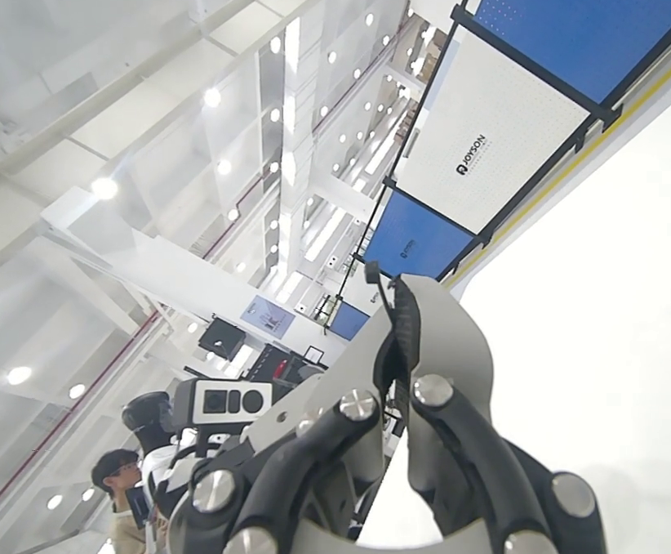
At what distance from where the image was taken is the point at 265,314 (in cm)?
606.7

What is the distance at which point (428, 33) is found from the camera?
8755 millimetres

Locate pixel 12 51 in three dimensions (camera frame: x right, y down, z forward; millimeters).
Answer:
(-3912, -2770, 5642)

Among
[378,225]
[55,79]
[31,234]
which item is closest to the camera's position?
[378,225]

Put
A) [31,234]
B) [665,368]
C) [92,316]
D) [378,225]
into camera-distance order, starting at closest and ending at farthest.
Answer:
[665,368], [378,225], [31,234], [92,316]

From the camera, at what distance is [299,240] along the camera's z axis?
27.805ft

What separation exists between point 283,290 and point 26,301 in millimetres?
3964

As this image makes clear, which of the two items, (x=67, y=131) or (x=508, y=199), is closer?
(x=508, y=199)

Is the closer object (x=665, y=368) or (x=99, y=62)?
(x=665, y=368)

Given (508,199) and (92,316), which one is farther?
(92,316)

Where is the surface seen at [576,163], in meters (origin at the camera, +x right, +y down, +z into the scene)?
(1.516, -0.708, 2.092)

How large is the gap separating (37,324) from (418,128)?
664.7 centimetres

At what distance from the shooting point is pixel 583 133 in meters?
2.154

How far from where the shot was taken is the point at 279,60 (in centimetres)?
806.3

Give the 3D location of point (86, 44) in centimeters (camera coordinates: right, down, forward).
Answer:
(-339.7, -326.4, 624.7)

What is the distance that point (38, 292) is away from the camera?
632.9cm

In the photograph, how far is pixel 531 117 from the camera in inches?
88.89

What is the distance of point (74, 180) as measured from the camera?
565.5cm

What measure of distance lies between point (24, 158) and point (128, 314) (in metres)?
2.983

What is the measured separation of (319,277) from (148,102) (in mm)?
4051

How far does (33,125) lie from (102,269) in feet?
7.329

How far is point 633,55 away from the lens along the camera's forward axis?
1766 millimetres

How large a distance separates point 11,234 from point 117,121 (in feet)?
6.651
